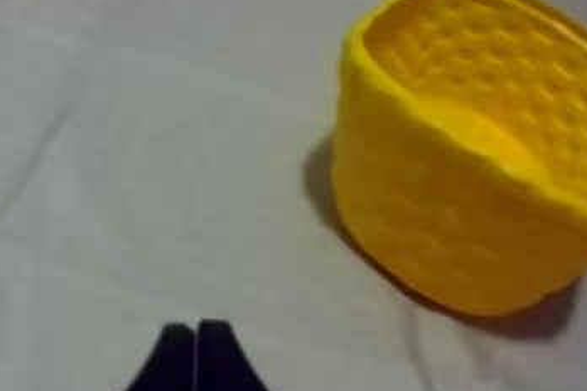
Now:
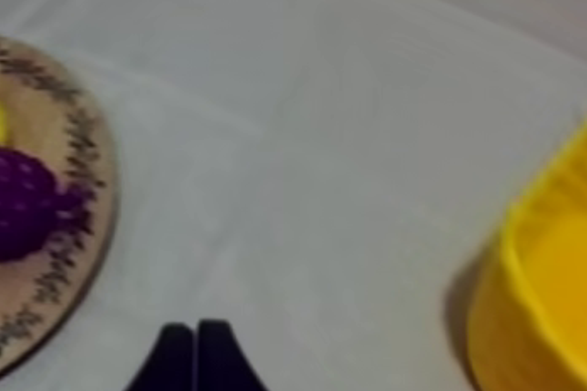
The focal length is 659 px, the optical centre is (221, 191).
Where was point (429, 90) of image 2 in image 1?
[256, 6]
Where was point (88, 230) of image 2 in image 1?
out of view
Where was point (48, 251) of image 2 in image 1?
out of view
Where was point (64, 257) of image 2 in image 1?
out of view
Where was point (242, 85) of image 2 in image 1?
[64, 9]
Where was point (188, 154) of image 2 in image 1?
[10, 65]
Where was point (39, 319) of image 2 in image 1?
out of view
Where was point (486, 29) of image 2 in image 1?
out of view
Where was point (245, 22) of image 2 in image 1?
out of view
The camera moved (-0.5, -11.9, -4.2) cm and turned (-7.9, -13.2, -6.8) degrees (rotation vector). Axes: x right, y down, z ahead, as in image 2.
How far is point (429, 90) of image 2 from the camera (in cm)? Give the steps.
Same point in image 1: (256, 6)
Lens distortion: too large to triangulate
Depth by eye ≈ 49.2 cm
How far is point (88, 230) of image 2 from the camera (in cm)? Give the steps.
Same point in image 1: out of view, so can't triangulate
Depth by eye ≈ 38.4 cm
